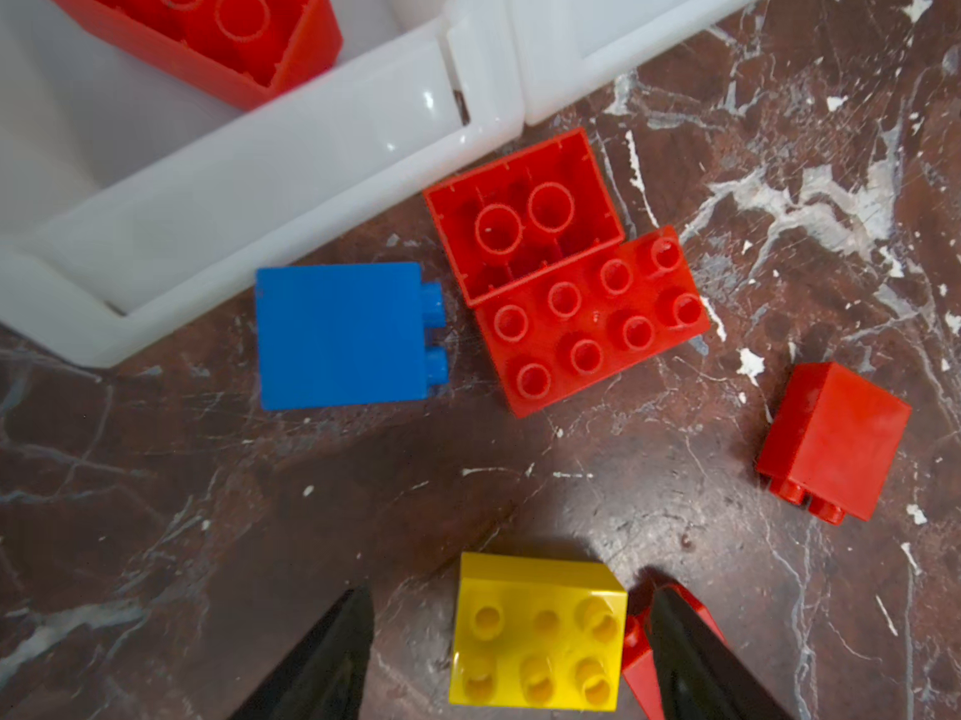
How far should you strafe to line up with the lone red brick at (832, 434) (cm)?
Close to 10.2 centimetres to the right.

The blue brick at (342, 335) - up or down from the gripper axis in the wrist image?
Go up.

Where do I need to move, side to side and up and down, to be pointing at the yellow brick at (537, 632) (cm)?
0.8 centimetres to the right and 2.7 centimetres down to line up with the yellow brick at (537, 632).

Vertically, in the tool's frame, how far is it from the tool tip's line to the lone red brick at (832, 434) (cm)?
Moving 1.2 centimetres up aligns it.

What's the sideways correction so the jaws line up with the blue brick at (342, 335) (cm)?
4.0 centimetres to the left or so.

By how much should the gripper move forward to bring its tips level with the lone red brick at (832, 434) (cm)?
4.8 centimetres more.

